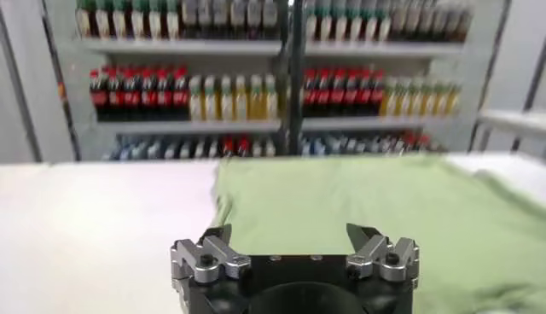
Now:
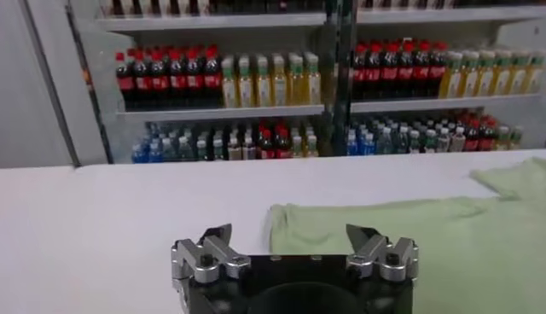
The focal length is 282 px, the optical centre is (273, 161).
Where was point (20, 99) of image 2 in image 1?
out of view
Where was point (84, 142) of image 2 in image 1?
[52, 153]
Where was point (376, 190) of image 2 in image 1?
[294, 180]
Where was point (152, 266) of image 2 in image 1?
[115, 226]
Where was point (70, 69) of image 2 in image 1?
[42, 82]
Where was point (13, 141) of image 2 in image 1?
out of view
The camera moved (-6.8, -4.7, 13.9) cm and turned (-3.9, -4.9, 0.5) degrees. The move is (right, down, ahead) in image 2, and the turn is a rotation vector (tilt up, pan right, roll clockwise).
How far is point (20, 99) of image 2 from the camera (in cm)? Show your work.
Match in image 1: out of view, so can't triangulate
Estimated depth ≈ 175.3 cm
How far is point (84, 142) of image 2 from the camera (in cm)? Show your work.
Match in image 1: (52, 153)
Lens distortion: small
With the camera's turn undone = (52, 153) rotated by (3.9, 4.9, -0.5) degrees = (88, 136)
Disparity in y = 136 - 142 = -6 px, too small to triangulate
Estimated depth ≈ 190.9 cm
